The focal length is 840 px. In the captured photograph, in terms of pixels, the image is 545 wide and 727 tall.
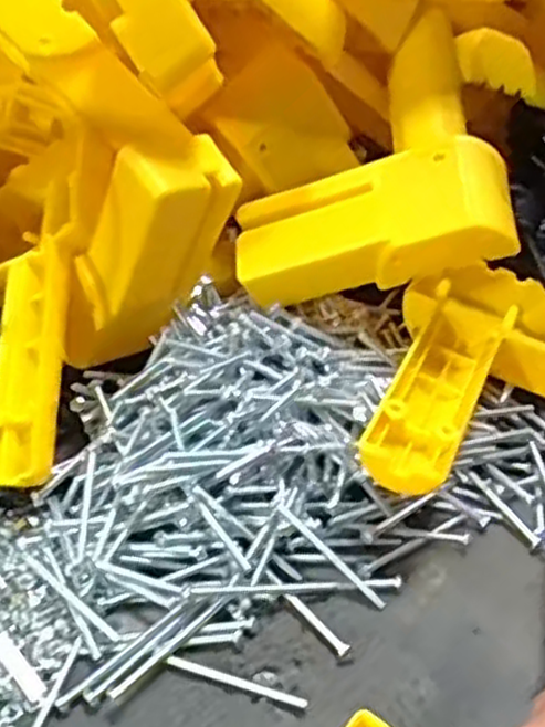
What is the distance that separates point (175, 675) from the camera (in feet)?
0.935

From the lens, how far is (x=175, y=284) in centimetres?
36.1

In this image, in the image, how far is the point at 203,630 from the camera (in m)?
0.297

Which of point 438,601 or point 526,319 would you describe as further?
point 526,319

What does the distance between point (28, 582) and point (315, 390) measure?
5.20 inches

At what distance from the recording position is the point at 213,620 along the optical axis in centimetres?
30.1

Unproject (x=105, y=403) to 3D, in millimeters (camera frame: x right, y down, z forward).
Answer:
(-69, 17, 350)

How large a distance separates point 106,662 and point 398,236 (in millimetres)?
193

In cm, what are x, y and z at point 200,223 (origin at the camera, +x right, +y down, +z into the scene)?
(-2.8, -5.4, 33.3)

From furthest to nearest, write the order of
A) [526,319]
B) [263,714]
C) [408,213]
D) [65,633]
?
[526,319]
[408,213]
[65,633]
[263,714]

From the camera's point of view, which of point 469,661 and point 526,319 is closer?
point 469,661

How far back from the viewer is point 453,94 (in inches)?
14.82

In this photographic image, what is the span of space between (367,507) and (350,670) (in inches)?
2.79

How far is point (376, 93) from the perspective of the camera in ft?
1.302

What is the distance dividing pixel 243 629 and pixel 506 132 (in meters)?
0.321

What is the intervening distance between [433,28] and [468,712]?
294 mm

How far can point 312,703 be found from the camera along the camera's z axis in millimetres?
274

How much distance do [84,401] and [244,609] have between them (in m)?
0.113

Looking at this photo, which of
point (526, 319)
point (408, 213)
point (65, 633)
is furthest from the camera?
point (526, 319)

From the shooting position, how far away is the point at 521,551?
1.102ft

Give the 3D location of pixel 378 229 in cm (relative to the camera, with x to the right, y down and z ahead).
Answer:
(4.2, -5.3, 33.8)

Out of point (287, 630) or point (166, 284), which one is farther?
point (166, 284)

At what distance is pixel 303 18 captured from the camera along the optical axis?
346mm
